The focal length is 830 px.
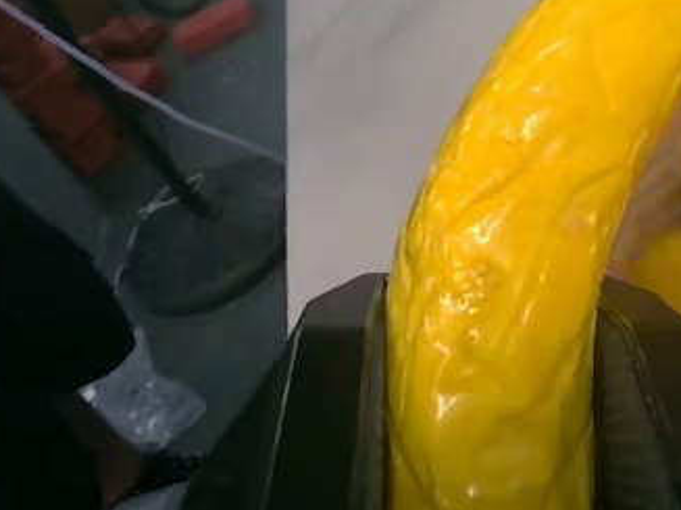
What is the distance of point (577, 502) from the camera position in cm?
6.7

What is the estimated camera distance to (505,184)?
69mm

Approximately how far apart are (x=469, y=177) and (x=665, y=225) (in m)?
0.19

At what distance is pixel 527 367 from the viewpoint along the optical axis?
65 mm

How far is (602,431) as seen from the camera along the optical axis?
0.07 metres

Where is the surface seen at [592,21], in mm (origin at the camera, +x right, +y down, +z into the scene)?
(23, -21, 72)

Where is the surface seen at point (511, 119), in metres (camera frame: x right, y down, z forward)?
(0.015, -0.012, 0.071)

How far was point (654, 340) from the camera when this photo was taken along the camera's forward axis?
0.233ft

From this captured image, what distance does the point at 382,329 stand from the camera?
0.251 feet

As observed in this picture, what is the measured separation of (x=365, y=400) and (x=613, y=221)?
2.7 cm

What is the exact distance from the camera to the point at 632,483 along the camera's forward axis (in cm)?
6.3

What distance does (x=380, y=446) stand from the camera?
0.06 metres

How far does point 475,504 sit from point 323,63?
423mm

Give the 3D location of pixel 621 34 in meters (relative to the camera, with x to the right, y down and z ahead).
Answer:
(0.025, -0.020, 0.071)

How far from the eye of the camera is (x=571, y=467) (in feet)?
0.22

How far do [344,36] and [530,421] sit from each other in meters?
0.43
